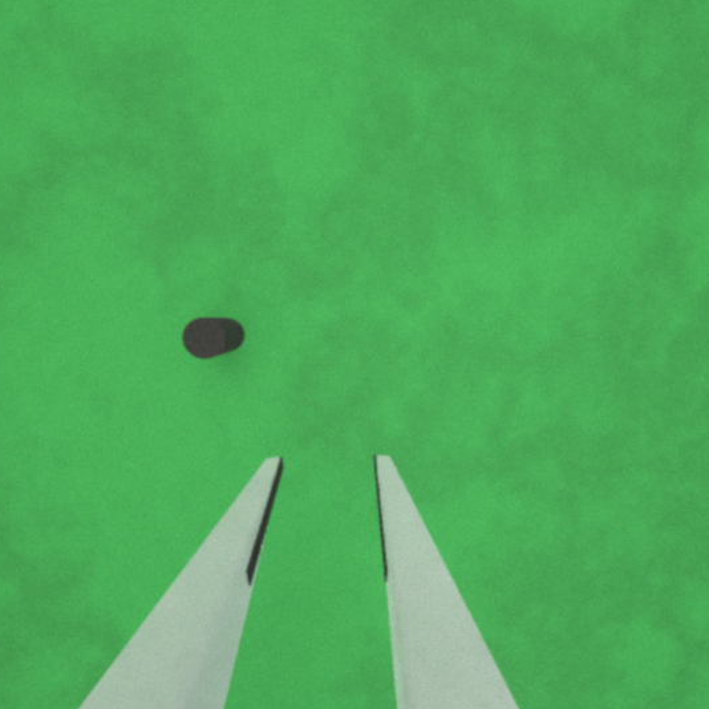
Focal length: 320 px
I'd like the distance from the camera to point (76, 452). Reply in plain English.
The z-distance from the camera to point (76, 452) is 17 cm.

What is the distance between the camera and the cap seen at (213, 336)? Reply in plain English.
From the viewpoint of this photo, the cap seen at (213, 336) is 14 cm away.

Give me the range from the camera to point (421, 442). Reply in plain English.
The distance between the lens and point (421, 442) is 18 cm.

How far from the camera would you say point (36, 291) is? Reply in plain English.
The depth at point (36, 291) is 16 cm.

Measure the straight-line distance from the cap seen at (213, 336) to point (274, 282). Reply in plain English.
A straight line from the cap seen at (213, 336) to point (274, 282) would be 5 cm long.

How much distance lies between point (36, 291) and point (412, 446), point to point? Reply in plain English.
The actual distance between point (36, 291) and point (412, 446) is close to 21 cm.

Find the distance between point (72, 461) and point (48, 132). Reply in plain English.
The straight-line distance between point (72, 461) and point (48, 132) is 16 cm.

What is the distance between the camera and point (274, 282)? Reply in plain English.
Measured from the camera, point (274, 282) is 17 cm away.

